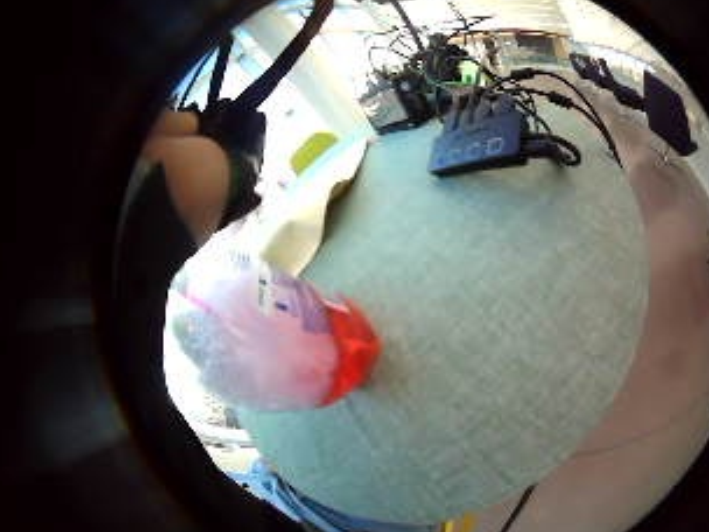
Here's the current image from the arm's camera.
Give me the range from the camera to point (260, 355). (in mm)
70
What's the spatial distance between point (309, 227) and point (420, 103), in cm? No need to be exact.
29
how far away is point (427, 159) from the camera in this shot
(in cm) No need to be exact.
20
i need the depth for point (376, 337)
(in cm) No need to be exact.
13
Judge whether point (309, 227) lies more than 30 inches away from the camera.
no
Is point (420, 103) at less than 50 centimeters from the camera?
yes
